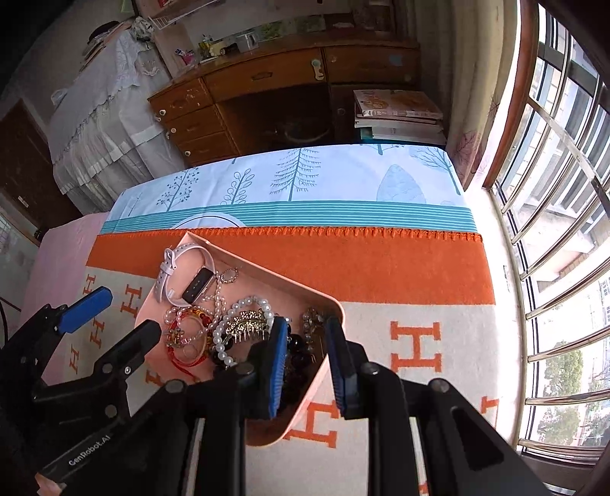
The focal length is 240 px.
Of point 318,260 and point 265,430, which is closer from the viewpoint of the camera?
point 265,430

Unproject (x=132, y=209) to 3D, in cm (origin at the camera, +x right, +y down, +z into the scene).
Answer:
(-34.3, -10.6, 35.9)

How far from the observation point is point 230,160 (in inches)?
13.47

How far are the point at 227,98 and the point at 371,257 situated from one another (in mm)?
969

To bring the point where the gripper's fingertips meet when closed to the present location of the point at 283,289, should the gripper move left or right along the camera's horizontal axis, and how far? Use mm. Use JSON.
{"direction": "left", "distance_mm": 21}

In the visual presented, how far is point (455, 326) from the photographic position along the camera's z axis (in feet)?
0.558

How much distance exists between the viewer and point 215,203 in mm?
300

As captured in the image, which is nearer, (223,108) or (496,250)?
(496,250)

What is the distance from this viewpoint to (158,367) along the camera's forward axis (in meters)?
0.167

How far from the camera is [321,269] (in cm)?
22.2

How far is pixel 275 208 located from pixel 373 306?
0.159 m

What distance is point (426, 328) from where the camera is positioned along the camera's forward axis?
0.177m

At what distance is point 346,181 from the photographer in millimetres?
270

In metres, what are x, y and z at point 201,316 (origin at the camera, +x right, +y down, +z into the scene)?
(-0.104, 0.054, 0.213)

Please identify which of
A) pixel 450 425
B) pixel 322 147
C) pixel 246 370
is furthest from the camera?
pixel 322 147

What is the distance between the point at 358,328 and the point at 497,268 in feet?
1.982

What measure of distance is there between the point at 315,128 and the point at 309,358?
116.7 cm

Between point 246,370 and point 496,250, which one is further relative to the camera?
point 496,250

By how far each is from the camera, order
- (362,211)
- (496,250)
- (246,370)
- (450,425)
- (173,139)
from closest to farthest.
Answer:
(450,425) → (246,370) → (362,211) → (496,250) → (173,139)

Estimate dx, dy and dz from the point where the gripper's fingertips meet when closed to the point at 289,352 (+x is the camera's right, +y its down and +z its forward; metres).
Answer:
(-0.015, 0.035, 0.048)

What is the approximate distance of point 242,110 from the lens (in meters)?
0.948

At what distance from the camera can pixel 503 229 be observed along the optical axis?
1.799 feet

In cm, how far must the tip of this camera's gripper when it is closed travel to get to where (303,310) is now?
7.3

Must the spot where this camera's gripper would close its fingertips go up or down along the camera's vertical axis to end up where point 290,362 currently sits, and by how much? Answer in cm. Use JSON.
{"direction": "down", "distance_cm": 4.3}

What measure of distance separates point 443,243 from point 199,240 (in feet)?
0.805

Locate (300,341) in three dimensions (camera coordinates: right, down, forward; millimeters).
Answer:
(-4, 64, 182)

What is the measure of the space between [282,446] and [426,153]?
0.385 m
